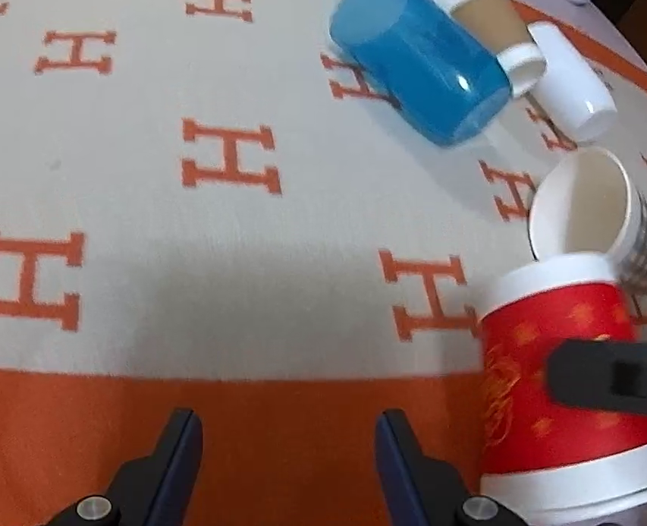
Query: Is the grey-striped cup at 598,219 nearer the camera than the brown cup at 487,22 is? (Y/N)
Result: Y
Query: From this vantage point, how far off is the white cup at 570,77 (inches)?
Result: Approximately 12.2 in.
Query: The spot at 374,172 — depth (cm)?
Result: Looks like 24.5 cm.
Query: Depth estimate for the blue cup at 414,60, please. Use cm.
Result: The depth is 24.6 cm.
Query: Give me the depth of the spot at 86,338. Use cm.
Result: It's 15.6 cm away.
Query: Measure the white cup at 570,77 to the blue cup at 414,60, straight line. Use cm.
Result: Straight line: 15.9 cm.
